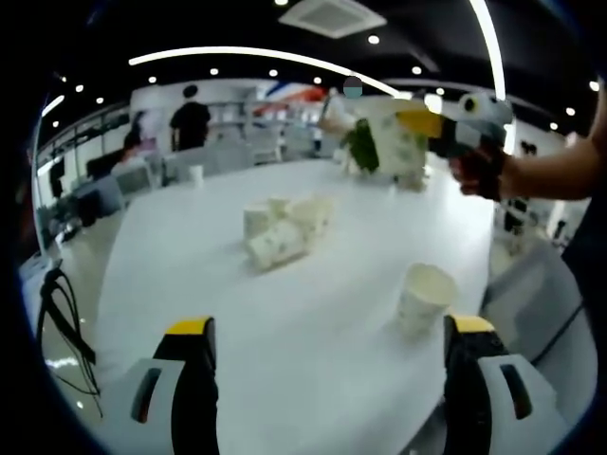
How much is the distance from the white table at (313,332) to the white paper cup at (425,297)?
0.144 m
Estimate how far from the lens the white paper cup at (425,297) is.
0.192 m
Depth check: which is nearer the camera, the green-printed paper cup at (384,142) or the spot at (195,236)?
the green-printed paper cup at (384,142)
Which of the lone small cup at (195,174) or the white table at (313,332) is the shorter distance from the camera?
the white table
